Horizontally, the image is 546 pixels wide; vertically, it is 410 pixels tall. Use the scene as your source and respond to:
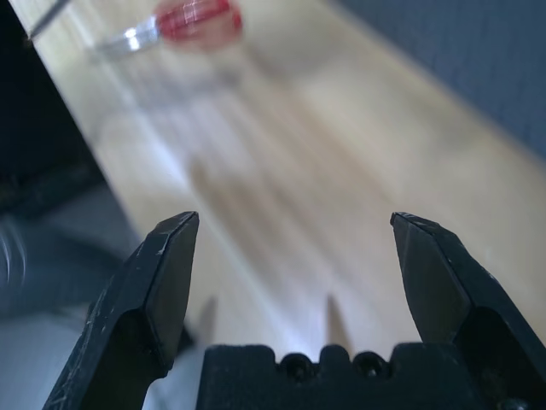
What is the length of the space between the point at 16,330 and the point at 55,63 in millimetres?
718

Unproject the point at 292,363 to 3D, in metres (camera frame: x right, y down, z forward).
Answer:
(0.004, 0.029, 0.061)

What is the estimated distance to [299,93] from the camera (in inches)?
12.40

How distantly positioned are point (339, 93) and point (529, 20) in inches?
5.55

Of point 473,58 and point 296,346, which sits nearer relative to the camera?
point 296,346

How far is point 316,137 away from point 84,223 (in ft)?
2.779

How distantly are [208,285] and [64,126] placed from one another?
871 millimetres

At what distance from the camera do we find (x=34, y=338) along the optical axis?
0.776 m

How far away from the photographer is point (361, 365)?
0.061m

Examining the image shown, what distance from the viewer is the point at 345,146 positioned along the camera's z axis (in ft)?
0.929

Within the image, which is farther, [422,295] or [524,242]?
[524,242]

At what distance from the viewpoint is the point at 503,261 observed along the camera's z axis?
9.12 inches

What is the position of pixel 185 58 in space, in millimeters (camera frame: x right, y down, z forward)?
(-86, -149, 343)

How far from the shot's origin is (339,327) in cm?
21.6

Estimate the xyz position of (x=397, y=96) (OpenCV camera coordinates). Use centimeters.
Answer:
(11.6, -9.8, 30.8)

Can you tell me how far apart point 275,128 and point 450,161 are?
0.480 feet

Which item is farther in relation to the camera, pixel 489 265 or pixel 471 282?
pixel 489 265

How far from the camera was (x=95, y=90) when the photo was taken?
32.2 cm

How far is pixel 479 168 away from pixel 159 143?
26.4 cm

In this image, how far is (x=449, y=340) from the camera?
0.281 ft

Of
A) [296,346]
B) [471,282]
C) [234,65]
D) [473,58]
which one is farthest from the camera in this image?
[234,65]

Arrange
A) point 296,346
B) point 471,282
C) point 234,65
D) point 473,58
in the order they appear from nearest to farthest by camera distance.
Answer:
point 471,282 → point 296,346 → point 473,58 → point 234,65

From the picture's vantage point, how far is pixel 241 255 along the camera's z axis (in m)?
0.240
